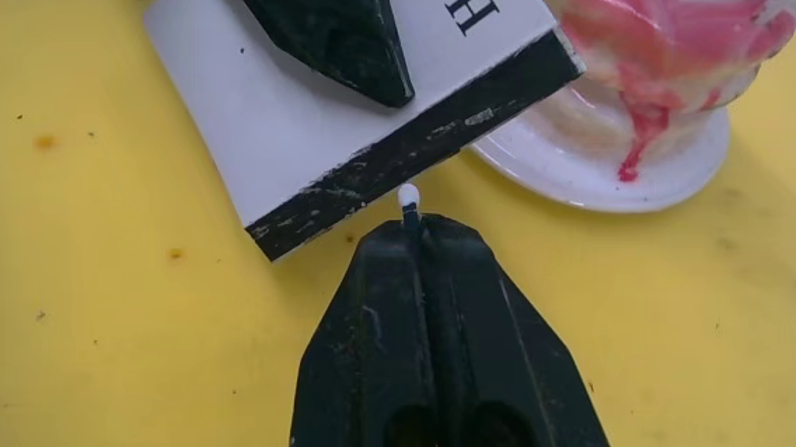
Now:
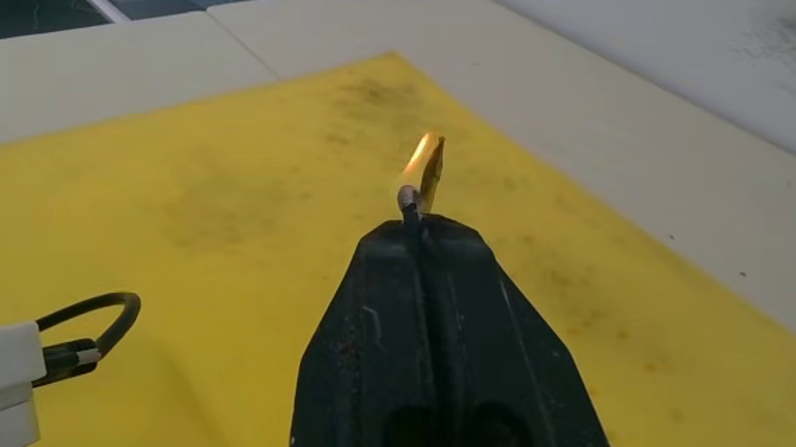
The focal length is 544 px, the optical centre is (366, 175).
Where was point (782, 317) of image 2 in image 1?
out of view
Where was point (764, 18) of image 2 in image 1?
out of view
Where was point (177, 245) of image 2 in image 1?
out of view
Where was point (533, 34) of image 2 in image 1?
out of view
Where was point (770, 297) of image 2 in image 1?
out of view
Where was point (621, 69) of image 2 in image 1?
out of view
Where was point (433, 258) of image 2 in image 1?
on the gripper
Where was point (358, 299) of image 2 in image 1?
on the gripper
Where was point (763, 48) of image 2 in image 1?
out of view
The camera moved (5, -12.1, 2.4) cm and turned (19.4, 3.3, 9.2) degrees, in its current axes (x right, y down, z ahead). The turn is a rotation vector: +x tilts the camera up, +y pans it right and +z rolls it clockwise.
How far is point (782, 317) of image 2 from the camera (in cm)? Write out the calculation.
Match in image 1: out of view, so can't triangulate
Estimated depth ≈ 33.9 cm
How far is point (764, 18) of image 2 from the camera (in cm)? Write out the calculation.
Match in image 1: out of view, so can't triangulate
Estimated depth ≈ 50.3 cm
